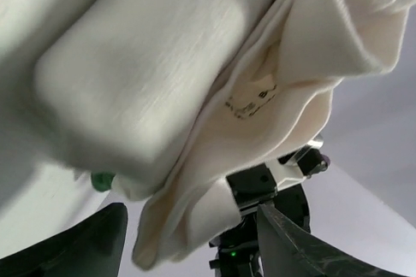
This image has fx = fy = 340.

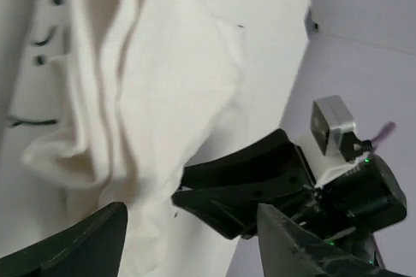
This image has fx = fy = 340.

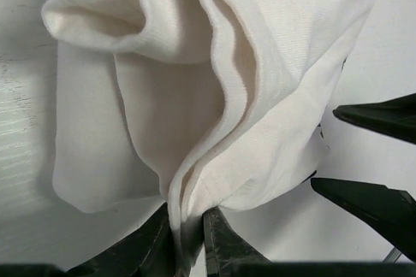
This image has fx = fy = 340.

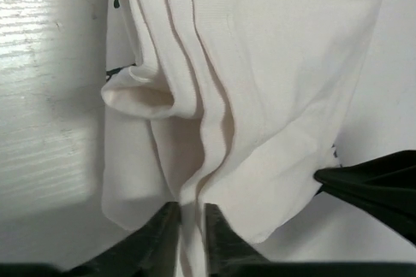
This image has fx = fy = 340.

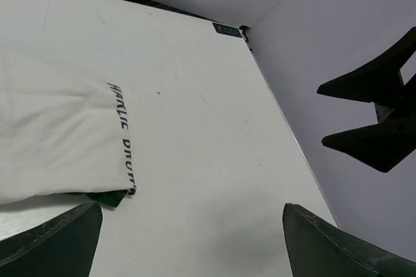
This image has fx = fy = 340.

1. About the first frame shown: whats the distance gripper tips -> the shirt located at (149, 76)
8.6 centimetres.
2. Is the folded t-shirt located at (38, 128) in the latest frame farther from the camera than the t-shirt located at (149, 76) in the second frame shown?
Yes.
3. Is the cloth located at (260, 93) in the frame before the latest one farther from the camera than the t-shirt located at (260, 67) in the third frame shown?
Yes.
